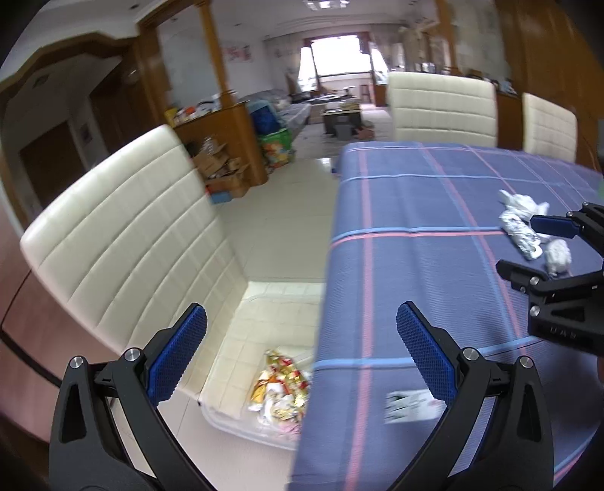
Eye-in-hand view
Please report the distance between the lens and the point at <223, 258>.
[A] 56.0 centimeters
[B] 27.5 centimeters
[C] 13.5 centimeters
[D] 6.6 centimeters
[A]

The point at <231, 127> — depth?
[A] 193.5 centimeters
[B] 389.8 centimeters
[A]

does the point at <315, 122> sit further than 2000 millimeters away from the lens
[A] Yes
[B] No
[A]

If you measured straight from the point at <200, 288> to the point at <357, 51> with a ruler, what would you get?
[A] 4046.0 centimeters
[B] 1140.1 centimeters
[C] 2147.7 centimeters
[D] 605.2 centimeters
[D]

